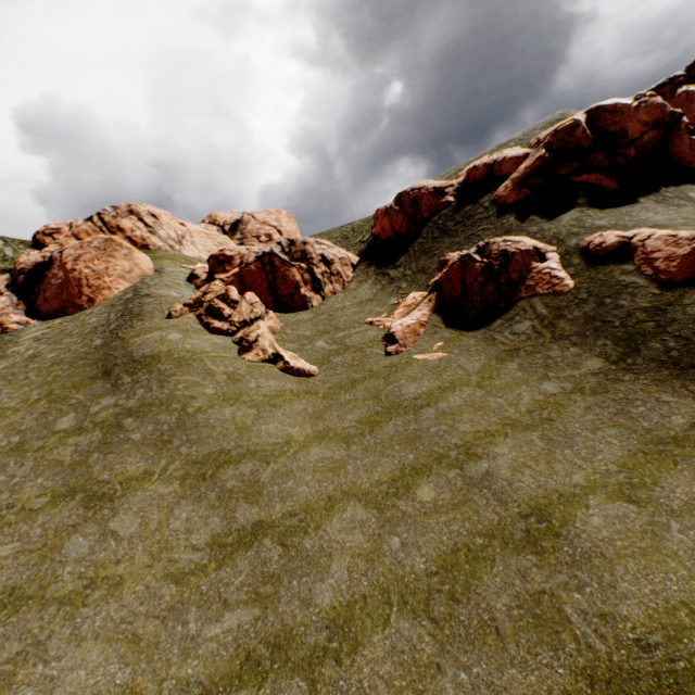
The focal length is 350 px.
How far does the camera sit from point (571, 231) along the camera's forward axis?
18.3 metres

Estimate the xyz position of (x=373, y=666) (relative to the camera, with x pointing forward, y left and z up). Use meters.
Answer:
(7.69, -0.56, -7.05)

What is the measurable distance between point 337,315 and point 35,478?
17619mm

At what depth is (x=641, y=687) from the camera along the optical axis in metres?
6.33

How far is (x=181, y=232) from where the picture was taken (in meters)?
52.4

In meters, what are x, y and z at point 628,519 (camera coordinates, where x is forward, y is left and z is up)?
(8.75, -7.07, -4.33)

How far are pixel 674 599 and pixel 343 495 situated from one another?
8123 mm

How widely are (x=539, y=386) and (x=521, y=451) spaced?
3426mm

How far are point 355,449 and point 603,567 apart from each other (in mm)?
7760

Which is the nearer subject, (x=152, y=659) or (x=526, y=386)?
(x=152, y=659)

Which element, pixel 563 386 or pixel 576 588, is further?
pixel 563 386

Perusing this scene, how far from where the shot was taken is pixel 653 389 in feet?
38.4

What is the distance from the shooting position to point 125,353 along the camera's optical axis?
60.5 ft

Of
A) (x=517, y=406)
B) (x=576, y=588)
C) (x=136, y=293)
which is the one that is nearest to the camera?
(x=576, y=588)

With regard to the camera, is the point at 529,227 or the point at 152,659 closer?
the point at 152,659

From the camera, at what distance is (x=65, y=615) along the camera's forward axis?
9.16m

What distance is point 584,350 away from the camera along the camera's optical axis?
14031mm

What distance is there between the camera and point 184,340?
1917 centimetres

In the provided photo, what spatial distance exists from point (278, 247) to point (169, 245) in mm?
28254

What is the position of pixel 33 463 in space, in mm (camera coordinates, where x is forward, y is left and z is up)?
(13555, 12263, -4511)

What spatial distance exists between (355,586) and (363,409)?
7.06 meters

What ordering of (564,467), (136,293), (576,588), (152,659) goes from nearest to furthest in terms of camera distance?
1. (576,588)
2. (152,659)
3. (564,467)
4. (136,293)

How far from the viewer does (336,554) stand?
9867mm
